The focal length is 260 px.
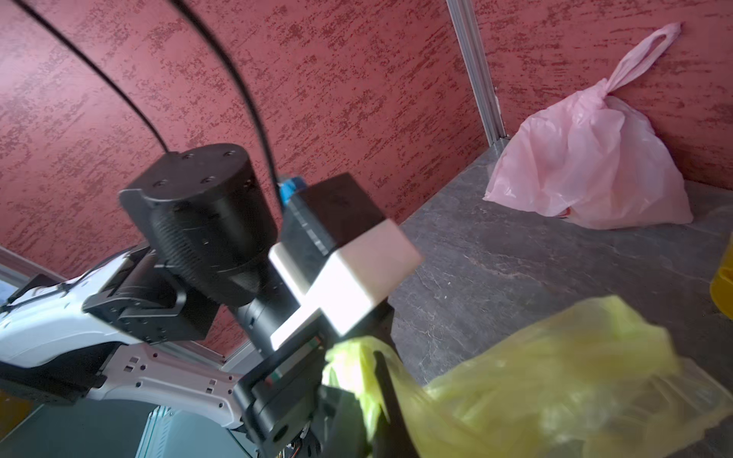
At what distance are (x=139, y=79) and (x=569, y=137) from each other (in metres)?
0.731

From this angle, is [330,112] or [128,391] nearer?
[128,391]

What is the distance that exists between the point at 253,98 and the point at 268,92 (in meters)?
0.031

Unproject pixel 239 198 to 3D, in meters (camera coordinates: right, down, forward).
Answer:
(-0.071, -0.014, 0.149)

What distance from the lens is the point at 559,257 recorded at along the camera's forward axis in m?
0.439

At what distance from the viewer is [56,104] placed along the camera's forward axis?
1.415ft

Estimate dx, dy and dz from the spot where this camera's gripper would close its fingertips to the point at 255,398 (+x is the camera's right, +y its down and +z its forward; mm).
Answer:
(-52, 27, 28)

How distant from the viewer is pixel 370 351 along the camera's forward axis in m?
0.092

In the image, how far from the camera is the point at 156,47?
44.1 centimetres

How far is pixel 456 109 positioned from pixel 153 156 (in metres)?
0.704

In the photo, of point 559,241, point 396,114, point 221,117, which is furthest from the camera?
point 396,114

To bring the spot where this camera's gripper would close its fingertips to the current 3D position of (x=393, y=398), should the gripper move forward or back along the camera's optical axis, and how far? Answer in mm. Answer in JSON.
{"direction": "back", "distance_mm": 22}

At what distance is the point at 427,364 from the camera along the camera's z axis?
1.468ft

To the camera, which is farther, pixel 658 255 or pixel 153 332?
pixel 658 255

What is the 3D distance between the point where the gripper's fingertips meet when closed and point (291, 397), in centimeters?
5.5

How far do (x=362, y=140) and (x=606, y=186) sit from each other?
0.460m

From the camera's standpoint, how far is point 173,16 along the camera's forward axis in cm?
43.2

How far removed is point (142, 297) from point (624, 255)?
591 mm

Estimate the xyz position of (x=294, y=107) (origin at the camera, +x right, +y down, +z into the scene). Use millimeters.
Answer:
(-144, -234, 551)

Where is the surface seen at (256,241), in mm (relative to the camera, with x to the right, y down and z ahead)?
(-67, 10, 164)

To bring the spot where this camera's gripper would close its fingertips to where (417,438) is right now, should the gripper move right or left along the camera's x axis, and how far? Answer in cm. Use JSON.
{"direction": "right", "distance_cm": 1.8}

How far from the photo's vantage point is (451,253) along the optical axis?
56.3 centimetres

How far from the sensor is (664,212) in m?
0.357

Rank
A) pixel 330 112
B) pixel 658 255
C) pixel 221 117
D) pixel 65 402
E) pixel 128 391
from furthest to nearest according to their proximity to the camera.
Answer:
pixel 330 112 → pixel 221 117 → pixel 658 255 → pixel 128 391 → pixel 65 402

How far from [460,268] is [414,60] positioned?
0.449 m

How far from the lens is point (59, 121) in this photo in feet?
1.446

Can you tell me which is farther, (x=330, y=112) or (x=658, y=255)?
(x=330, y=112)
